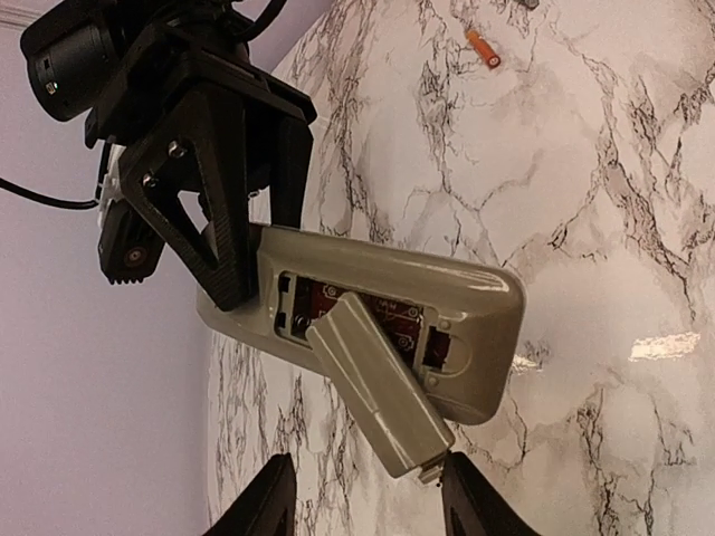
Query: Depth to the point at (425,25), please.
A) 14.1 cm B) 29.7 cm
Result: B
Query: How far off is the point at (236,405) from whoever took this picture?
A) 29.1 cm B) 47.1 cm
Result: B
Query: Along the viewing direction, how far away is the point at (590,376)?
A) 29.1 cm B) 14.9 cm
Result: B
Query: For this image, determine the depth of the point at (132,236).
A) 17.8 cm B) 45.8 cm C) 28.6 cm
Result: A
